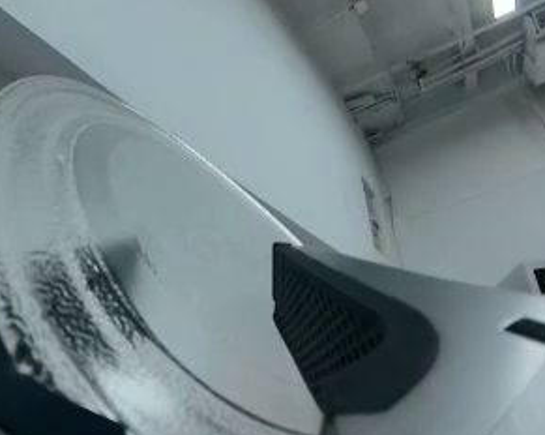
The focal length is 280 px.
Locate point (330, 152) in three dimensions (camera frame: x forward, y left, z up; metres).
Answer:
(1.622, -0.338, 0.353)

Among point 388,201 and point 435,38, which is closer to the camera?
point 435,38

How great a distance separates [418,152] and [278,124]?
2418mm

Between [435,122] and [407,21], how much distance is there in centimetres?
123.2

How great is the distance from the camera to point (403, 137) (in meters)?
3.043

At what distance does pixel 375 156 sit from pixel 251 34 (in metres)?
2.445

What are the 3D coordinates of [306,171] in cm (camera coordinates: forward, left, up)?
(119.8, -14.3, 18.5)

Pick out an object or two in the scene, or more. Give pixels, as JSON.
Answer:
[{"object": "ribbed plate", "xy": [88, 265]}]

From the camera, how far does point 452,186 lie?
8.737 feet

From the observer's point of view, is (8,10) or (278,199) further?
(278,199)

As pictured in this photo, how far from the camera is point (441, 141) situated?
2819 mm

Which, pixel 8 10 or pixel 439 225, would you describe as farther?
pixel 439 225

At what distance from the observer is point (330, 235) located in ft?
4.248

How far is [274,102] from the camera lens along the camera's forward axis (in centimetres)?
107.7

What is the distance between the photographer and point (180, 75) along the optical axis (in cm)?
60.0

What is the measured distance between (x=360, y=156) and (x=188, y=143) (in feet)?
6.881

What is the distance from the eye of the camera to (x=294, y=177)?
1079 millimetres

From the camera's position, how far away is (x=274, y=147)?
98.0 cm
